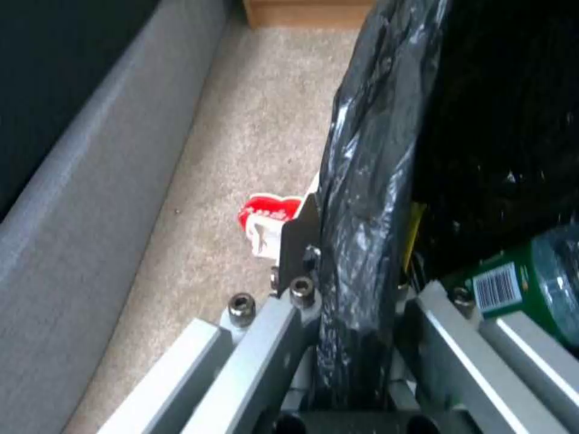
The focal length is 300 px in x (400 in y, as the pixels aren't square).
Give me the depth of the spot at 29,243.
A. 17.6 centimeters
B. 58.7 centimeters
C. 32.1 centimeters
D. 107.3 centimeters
C
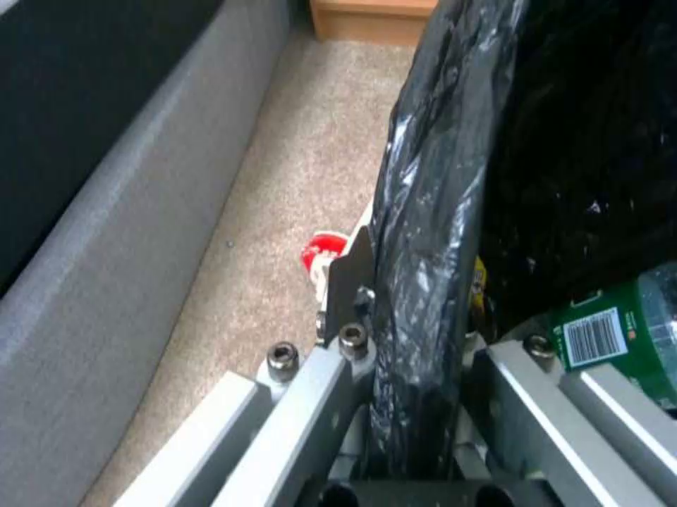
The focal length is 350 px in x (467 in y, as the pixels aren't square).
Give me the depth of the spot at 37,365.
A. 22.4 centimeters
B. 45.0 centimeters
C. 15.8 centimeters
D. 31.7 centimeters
D
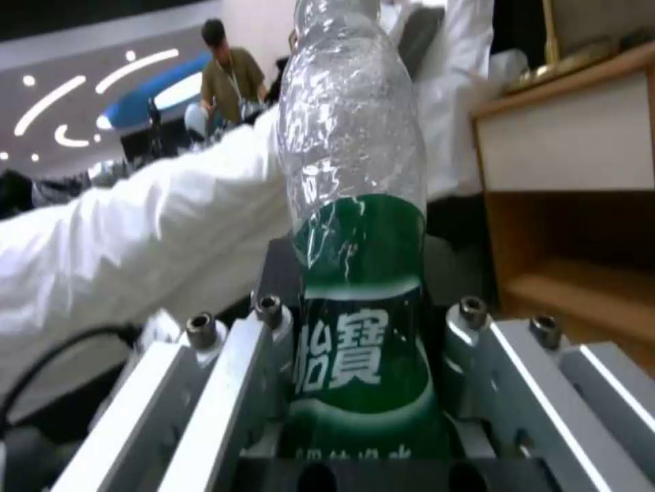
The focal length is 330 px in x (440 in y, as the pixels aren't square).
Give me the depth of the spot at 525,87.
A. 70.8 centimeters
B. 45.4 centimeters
A
